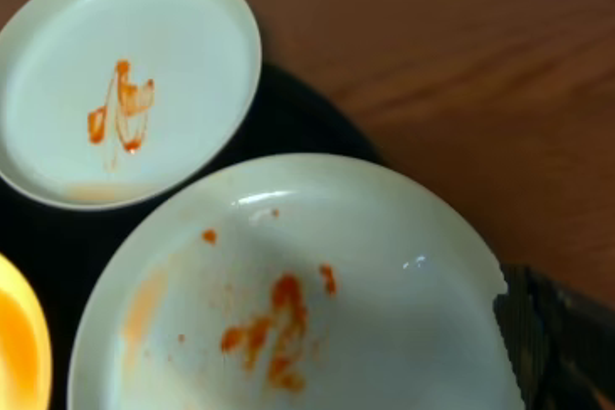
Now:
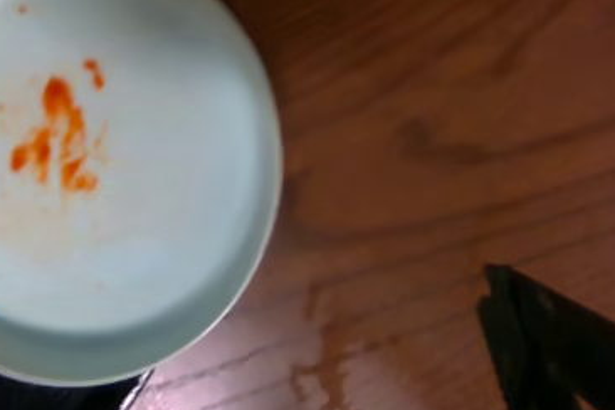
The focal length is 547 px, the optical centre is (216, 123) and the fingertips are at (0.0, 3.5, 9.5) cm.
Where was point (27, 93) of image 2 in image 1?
[258, 281]
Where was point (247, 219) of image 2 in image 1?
out of view
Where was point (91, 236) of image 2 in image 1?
out of view
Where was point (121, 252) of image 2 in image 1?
out of view
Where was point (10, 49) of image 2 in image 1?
[254, 242]
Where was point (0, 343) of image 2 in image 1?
out of view
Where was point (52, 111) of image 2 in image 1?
[279, 304]
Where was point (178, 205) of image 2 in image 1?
out of view
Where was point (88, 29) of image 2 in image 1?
[334, 240]
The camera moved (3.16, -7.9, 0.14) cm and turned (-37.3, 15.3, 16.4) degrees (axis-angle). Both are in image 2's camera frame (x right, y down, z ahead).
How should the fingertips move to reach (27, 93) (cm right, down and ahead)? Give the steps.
Same point in image 1: (258, 281)
Lens distortion: small
With the camera's turn undone = (258, 281) rotated by (37.3, -15.3, -16.4) degrees = (97, -83)
Disparity in y = -83 - 93 = -176 px
Pixels from centre = -83 - 123 = -206 px
Depth = (focal length × move down - pixels from centre × move ahead) / disparity = (547 × (-7.9) - (-206) × 0.14) / (-176) = (-4321.3 - (-28.84)) / (-176) = -4292.46 / (-176) = 24.4 cm
Right of the camera = (x - centre x) × depth / focal length = (27 - 216) × 24.4 / 547 = -8.4 cm
Down from the camera = (y - centre y) × depth / focal length = (93 - 123) × 24.4 / 547 = -1.3 cm
Offset = (right, down, depth) - fingertips = (-8.4, -1.3, 24.4) - (0.0, 3.5, 9.5) = (-8.4, -4.8, 14.9) cm
Between the fingers? no
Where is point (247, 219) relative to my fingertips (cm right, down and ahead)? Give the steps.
Same point in image 1: out of view, so can't triangulate
Depth by eye ≈ 22.7 cm
Right of the camera = (x - centre x) × depth / focal length = (247 - 216) × 22.7 / 547 = 1.3 cm
Down from the camera = (y - centre y) × depth / focal length = (219 - 123) × 22.7 / 547 = 4.0 cm
Offset = (right, down, depth) - fingertips = (1.3, 4.0, 22.7) - (0.0, 3.5, 9.5) = (1.3, 0.5, 13.2) cm
Between the fingers? no
